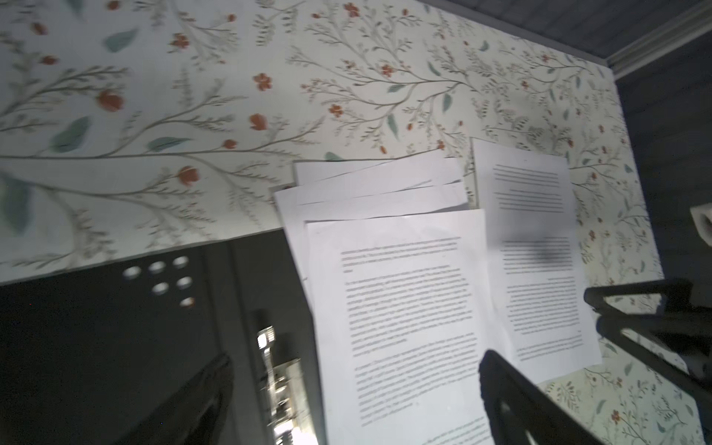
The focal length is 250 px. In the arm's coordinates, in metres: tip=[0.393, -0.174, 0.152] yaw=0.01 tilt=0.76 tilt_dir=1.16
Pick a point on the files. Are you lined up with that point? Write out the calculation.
Files: at (404, 308)
Where the gripper would land if it went straight down: (296, 318)
Error right in the picture ≈ 0.110 m
Error up in the picture ≈ 0.004 m
Picture right, in the arm's axes = (cos(yaw), sin(yaw)) = (cos(0.01), sin(0.01)) = (1.000, 0.010)
Picture up, in the arm's axes = (-sin(yaw), cos(yaw)) = (-0.010, 1.000)
Move = error right × picture right + error up × picture up = 0.110 × (1.000, 0.010) + 0.004 × (-0.010, 1.000) = (0.110, 0.005) m
Goal = tip + move = (0.393, -0.174) + (0.110, 0.005) = (0.503, -0.169) m
Distance to move = √(0.110² + 0.005²) = 0.110 m
Lined up (within 0.02 m)? 0.110 ≥ 0.02, so no
